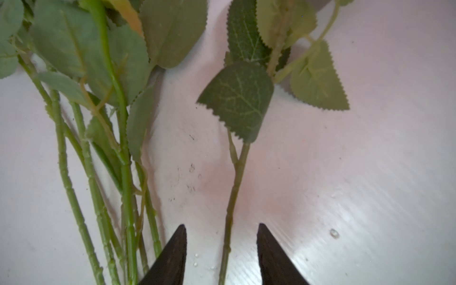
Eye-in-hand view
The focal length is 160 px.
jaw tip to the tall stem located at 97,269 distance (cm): 12
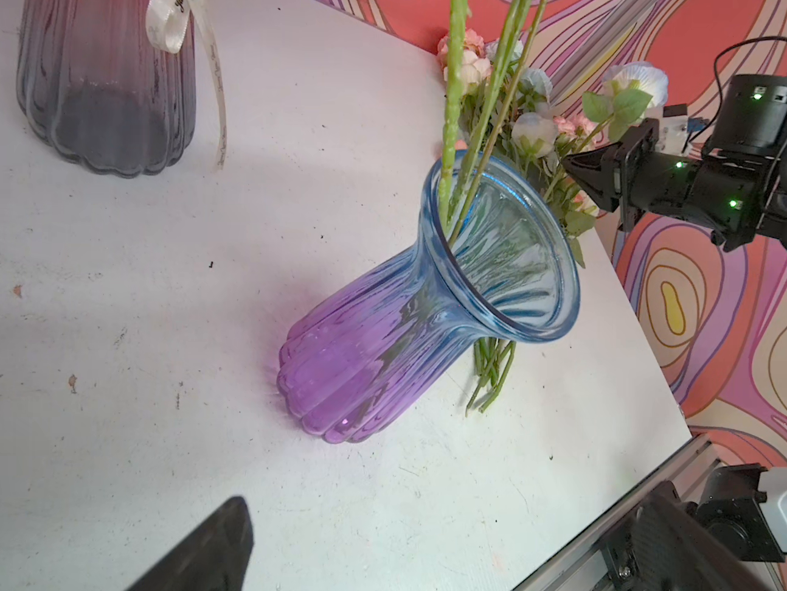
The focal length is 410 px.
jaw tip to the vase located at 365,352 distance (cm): 16
